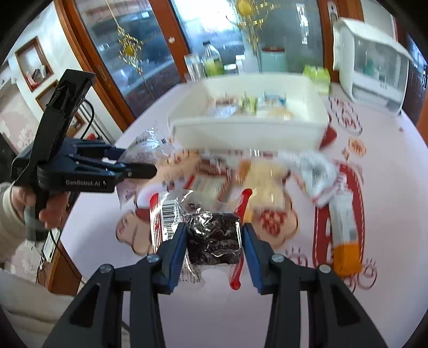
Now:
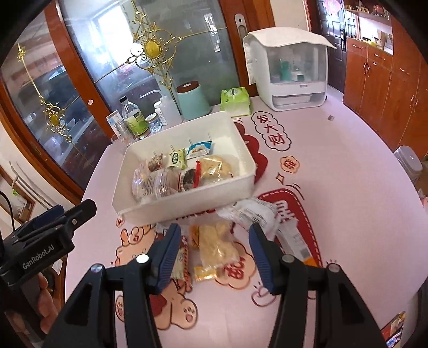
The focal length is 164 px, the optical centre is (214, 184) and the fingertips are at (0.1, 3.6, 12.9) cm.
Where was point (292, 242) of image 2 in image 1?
[344, 216]
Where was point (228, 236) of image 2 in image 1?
[279, 182]
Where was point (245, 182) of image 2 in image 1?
[315, 131]
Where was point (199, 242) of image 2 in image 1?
[245, 177]
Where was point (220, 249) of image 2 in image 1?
[268, 188]
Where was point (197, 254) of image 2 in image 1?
[238, 190]
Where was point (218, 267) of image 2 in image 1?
[256, 209]
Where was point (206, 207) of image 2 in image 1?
[265, 147]
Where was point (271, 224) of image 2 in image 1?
[330, 182]
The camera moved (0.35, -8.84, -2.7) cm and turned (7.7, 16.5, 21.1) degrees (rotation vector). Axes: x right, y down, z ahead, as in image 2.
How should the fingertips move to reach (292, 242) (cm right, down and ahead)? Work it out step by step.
Match in image 1: (344, 216)
Lens distortion: too large to triangulate
Estimated depth ≈ 24.8 cm
Right of the camera ≈ 13.5 cm
Down from the camera ≈ 10.1 cm
Offset = (right, down, depth) − fingertips = (13.5, 10.1, 24.8) − (0.1, 3.6, 12.9) = (13.4, 6.5, 11.9) cm
If I closed now, would that point be between the fingertips? no
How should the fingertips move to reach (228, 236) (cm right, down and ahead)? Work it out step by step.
Match in image 1: (279, 182)
Lens distortion: too large to triangulate
Estimated depth ≈ 29.1 cm
Right of the camera ≈ 2.6 cm
Down from the camera ≈ 9.7 cm
Offset = (right, down, depth) − fingertips = (2.6, 9.7, 29.1) − (0.1, 3.6, 12.9) = (2.5, 6.1, 16.2) cm
If I closed now, would that point be between the fingertips? no
